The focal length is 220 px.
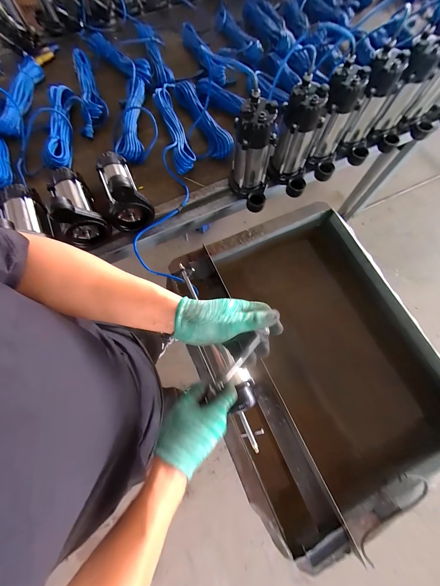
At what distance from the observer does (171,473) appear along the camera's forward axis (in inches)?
11.27

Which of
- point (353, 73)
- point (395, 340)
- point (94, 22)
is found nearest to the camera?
point (353, 73)

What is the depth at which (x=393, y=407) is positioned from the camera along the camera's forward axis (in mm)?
689

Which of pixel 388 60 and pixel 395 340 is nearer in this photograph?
pixel 388 60

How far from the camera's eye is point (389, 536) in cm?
116.2

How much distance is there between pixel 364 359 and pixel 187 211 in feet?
2.55

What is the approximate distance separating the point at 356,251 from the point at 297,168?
0.33 m

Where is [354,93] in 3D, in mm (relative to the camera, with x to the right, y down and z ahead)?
(339, -502, 557)

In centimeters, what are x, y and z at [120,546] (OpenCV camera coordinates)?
(-11.0, 28.3, 24.7)

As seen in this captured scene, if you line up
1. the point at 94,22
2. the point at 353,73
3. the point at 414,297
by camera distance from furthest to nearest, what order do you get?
1. the point at 414,297
2. the point at 94,22
3. the point at 353,73

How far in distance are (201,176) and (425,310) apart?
175.0 centimetres

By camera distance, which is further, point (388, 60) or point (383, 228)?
point (383, 228)

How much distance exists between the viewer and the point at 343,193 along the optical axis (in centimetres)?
174.0

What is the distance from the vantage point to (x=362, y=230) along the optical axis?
165.5cm

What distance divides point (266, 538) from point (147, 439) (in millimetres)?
1185

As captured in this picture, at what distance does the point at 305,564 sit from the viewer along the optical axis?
0.45m

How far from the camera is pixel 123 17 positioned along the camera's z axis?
0.99 m

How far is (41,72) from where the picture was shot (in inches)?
35.11

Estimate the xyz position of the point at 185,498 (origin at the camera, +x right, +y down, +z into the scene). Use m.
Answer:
(-0.184, 1.086, 1.168)

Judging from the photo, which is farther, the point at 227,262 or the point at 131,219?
the point at 227,262

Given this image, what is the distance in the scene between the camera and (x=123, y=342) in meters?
0.44

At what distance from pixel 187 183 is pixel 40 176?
1.640ft

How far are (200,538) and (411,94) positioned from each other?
6.574ft
